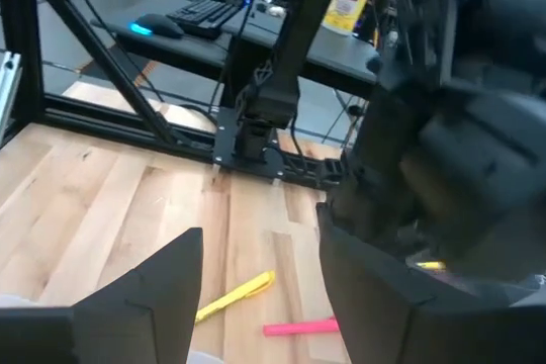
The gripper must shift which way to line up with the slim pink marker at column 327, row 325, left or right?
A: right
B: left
A
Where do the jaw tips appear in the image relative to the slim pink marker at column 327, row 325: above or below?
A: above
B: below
A
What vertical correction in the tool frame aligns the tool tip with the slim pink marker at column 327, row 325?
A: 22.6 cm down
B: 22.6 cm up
A
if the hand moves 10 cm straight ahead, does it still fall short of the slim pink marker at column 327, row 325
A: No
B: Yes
B
